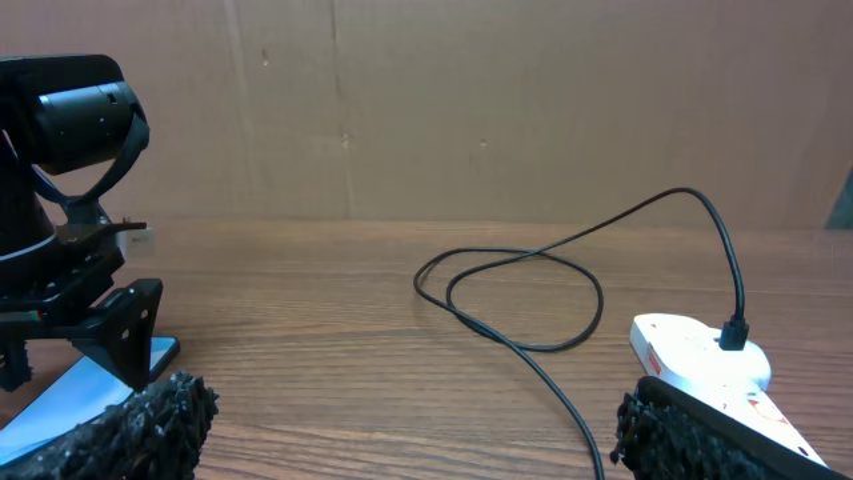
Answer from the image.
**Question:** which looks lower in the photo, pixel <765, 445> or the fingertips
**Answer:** Pixel <765, 445>

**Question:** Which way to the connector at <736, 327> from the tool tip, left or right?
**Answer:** Right

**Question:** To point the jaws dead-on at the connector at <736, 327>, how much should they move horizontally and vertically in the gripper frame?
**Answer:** 8.1 inches to the right, 3.9 inches down

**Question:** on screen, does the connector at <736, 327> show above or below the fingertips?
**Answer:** Above

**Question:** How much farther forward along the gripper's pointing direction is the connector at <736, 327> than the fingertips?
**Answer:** ~6.3 inches

